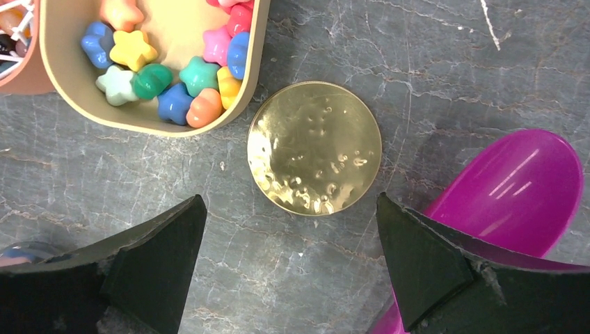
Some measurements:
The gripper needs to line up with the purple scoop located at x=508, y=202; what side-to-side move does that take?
Around 11 cm to the right.

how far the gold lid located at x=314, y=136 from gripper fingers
Close to 5 cm.

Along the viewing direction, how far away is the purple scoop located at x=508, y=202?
Approximately 15 cm.

